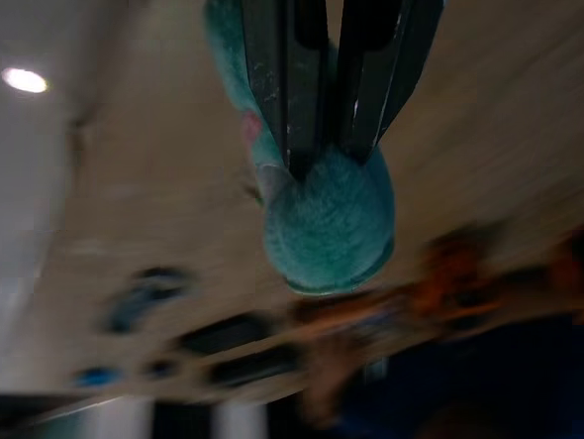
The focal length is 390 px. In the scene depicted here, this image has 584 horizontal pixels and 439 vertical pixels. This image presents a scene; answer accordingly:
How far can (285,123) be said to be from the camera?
0.261ft

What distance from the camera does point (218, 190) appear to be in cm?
36.5

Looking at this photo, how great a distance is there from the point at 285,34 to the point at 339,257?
0.05 m

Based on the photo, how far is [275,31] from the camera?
6.7cm

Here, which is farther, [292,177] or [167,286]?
[167,286]

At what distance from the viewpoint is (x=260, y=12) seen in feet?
0.22

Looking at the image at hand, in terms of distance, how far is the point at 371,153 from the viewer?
0.294 feet

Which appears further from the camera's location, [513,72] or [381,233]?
[513,72]

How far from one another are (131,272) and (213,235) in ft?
0.45

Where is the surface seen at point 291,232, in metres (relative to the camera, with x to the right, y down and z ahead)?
(0.000, 0.003, 0.101)

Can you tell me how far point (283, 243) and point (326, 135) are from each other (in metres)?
0.03

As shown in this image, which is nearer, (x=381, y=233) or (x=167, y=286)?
(x=381, y=233)

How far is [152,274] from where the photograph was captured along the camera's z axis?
49.5cm

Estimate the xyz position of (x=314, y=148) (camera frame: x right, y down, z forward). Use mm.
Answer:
(5, -16, 86)

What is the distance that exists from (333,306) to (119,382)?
57.3cm

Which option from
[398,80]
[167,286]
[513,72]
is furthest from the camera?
[167,286]

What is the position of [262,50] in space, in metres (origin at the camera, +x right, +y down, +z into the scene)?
(-0.005, -0.030, 0.070)

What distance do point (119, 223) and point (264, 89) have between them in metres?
0.37

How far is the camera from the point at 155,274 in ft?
1.63

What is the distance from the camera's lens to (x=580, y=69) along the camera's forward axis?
0.987 ft

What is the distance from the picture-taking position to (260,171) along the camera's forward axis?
112mm

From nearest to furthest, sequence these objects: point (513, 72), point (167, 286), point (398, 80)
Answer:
point (398, 80)
point (513, 72)
point (167, 286)

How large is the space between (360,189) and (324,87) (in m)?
0.03
